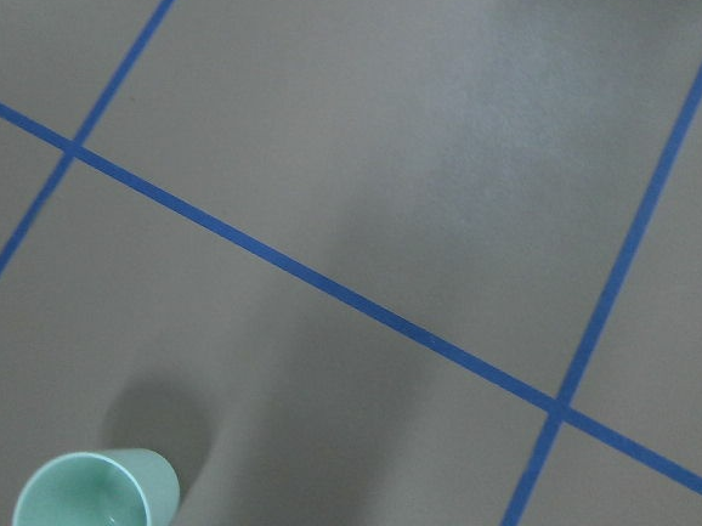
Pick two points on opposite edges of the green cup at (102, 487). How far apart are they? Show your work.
Actual size: about 9.2 cm
Endpoints: (24, 487), (177, 487)
Size in pixels = 177 - 24 = 153 px
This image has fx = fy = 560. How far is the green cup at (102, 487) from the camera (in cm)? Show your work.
Depth = focal length * actual size / size in pixels = 560 * 9.2 / 153 = 33.7 cm
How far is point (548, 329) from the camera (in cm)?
38.5
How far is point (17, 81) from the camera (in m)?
0.441
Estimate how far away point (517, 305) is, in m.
0.389
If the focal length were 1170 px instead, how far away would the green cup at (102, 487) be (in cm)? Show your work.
Depth = focal length * actual size / size in pixels = 1170 * 9.2 / 153 = 70.4 cm
